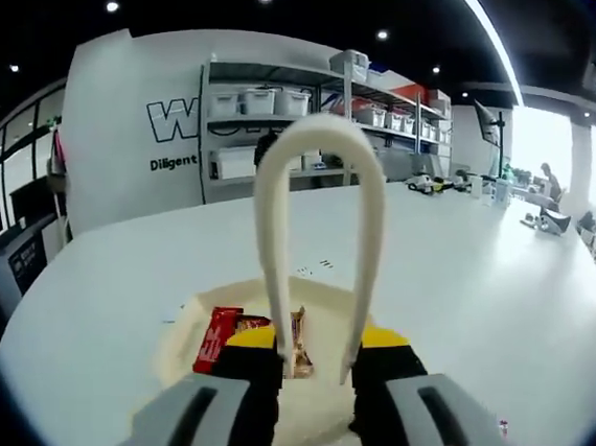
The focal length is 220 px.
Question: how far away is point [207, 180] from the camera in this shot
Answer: Approx. 65.8 in

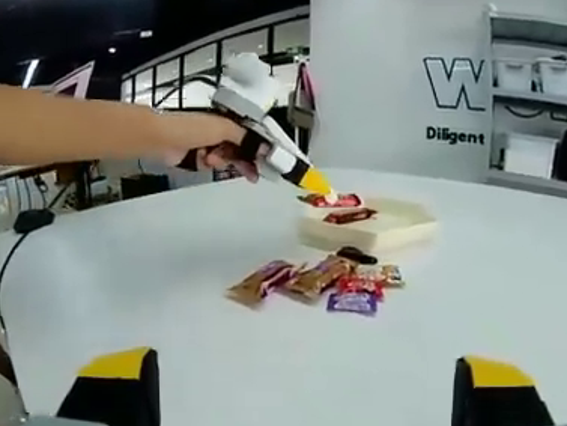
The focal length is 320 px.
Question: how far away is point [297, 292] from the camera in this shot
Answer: Approx. 11.6 in

